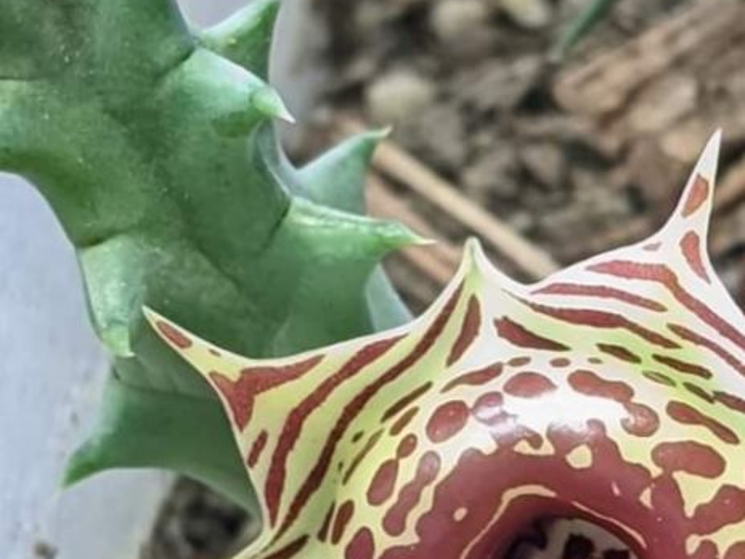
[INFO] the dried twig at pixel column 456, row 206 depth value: 198 mm.
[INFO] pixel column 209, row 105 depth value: 142 mm.
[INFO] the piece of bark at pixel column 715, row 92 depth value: 197 mm.
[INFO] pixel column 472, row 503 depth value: 145 mm.
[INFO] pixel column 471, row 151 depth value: 204 mm.
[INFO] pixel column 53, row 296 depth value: 170 mm.
